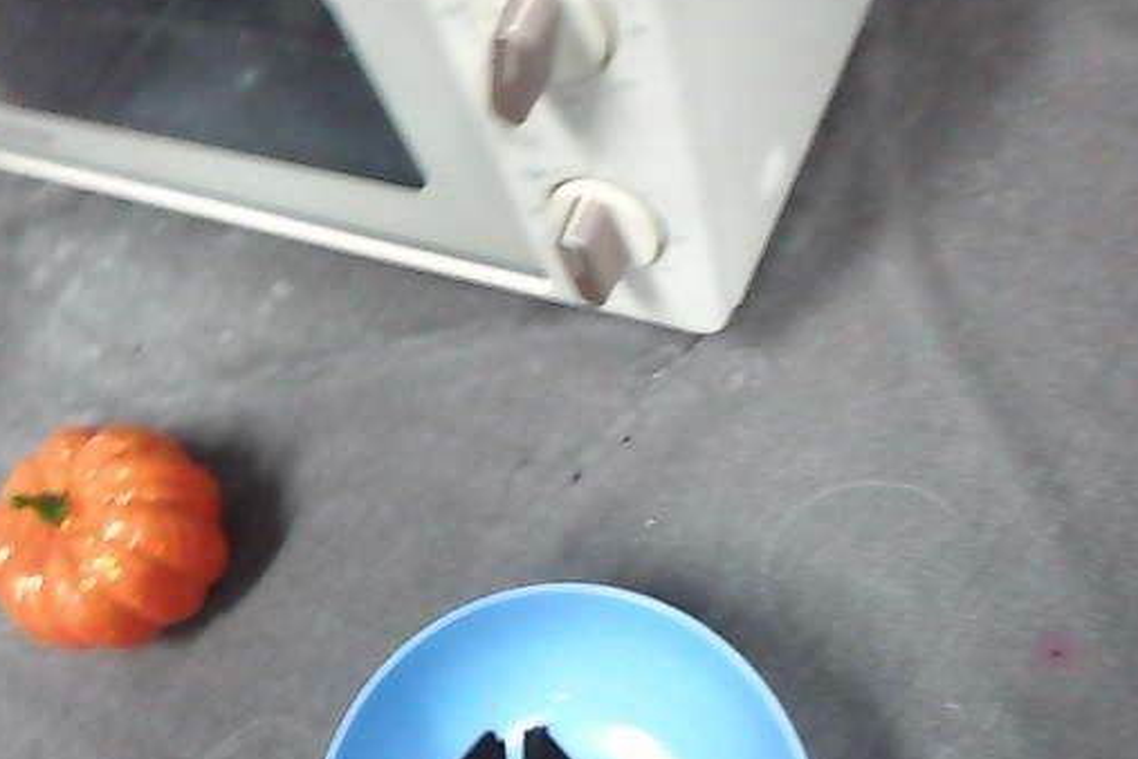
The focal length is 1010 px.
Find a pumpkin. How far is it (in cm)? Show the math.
Pixel: (104, 544)
Edges: (97, 430), (108, 646)
Size in pixels = sqrt((108 - 97)^2 + (646 - 430)^2) = 216 px
Real size: about 7.6 cm
Distance from the camera = focal length * real size / size in pixels = 1010 * 7.6 / 216 = 35.5 cm
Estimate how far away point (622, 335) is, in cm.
37.6
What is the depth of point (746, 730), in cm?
28.0
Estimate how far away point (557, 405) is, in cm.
37.2
